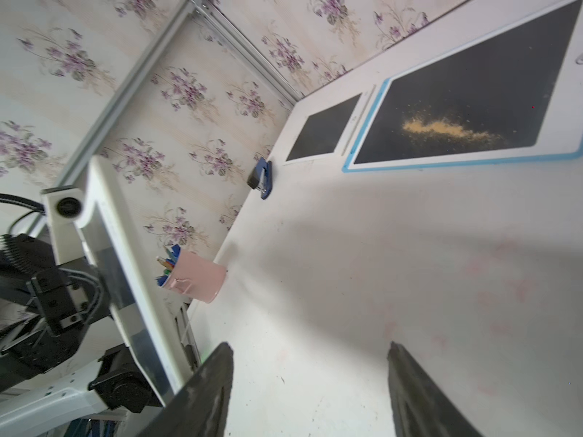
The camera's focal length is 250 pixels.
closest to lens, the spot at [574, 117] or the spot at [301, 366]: The spot at [574, 117].
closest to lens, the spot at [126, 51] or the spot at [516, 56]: The spot at [516, 56].
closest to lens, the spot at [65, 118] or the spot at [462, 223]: The spot at [462, 223].
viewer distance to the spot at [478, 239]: 206 millimeters.
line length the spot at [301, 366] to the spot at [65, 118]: 738 millimeters.
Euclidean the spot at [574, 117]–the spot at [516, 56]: 109 millimeters.
